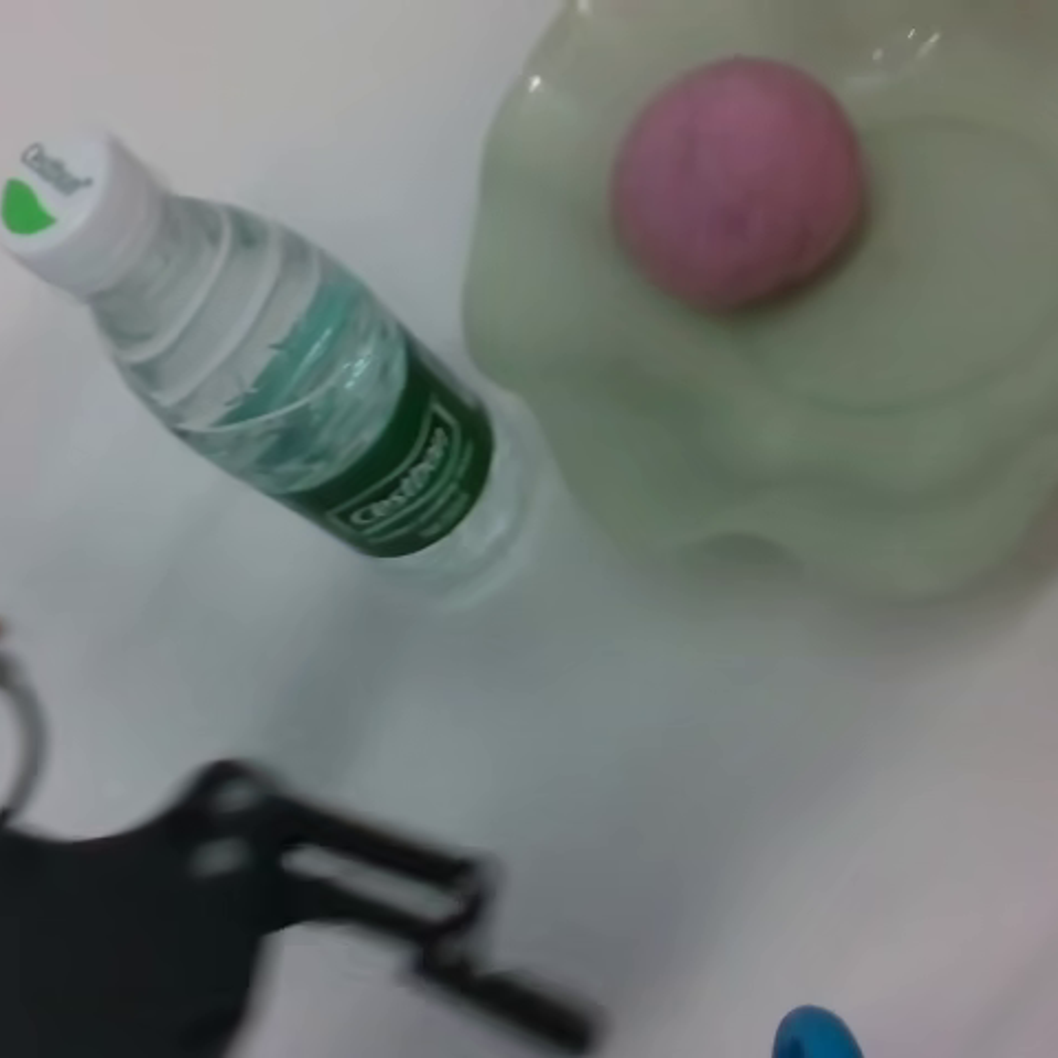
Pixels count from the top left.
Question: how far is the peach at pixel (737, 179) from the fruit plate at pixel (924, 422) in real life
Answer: 8.0 cm

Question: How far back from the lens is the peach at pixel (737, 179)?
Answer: 34.4 cm

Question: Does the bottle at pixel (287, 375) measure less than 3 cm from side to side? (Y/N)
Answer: N

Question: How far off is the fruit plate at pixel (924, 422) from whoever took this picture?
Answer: 35.2 cm

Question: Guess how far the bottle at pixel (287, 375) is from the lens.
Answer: 31.1 cm

